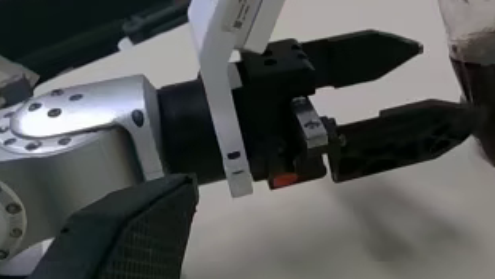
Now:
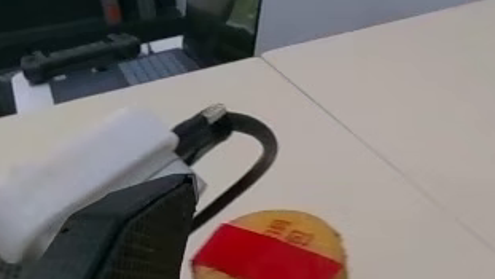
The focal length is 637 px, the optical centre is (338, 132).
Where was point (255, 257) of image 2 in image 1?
moved
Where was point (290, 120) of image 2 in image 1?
out of view
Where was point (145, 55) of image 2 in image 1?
hidden
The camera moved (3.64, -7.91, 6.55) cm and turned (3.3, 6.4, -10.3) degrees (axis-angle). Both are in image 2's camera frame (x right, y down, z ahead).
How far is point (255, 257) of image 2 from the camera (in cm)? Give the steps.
Same point in image 1: it moved, so can't triangulate
Depth: about 11.7 cm
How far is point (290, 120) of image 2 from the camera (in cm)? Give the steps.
Same point in image 1: out of view, so can't triangulate
Depth: about 55.9 cm
